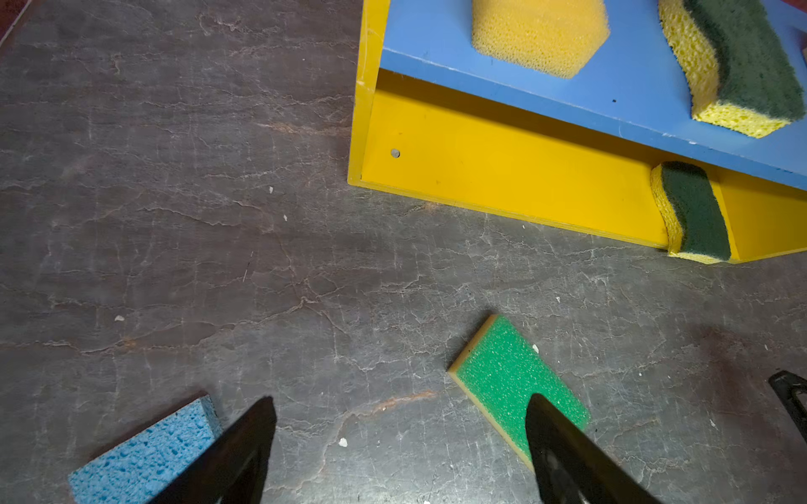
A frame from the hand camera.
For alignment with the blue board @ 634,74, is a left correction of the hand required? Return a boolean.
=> false
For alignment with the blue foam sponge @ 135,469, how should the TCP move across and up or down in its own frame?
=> left: 168 millimetres, then down: 110 millimetres
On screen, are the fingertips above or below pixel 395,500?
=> above
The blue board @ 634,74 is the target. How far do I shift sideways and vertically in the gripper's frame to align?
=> right: 160 millimetres, then up: 101 millimetres
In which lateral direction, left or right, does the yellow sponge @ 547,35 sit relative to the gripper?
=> right
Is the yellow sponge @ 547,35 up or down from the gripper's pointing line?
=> up
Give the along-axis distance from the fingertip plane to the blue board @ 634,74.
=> approx. 161 millimetres
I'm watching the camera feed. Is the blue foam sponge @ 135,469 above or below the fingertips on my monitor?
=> below
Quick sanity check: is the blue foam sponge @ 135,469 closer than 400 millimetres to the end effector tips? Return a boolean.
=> true
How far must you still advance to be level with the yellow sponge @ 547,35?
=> approx. 122 millimetres
